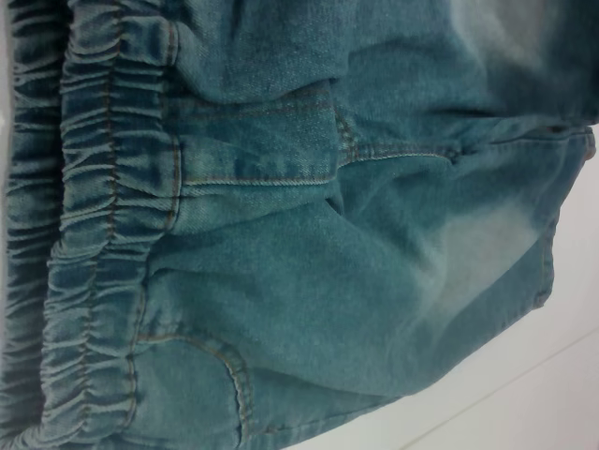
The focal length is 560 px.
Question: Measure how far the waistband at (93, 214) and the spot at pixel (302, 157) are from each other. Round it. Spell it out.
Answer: ten centimetres

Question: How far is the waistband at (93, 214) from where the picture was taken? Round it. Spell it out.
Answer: twenty-two centimetres

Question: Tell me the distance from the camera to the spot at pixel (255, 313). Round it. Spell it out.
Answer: twenty-eight centimetres

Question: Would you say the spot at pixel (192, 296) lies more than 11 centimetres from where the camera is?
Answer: yes

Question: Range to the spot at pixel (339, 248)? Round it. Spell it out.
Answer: thirty-one centimetres

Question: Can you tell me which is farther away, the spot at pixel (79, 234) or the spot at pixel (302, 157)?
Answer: the spot at pixel (302, 157)

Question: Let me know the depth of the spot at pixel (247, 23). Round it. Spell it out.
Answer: twenty-four centimetres

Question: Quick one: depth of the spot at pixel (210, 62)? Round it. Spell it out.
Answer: twenty-four centimetres

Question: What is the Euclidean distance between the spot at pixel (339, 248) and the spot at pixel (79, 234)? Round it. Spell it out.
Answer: fourteen centimetres

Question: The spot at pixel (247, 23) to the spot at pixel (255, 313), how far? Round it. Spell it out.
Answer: fourteen centimetres

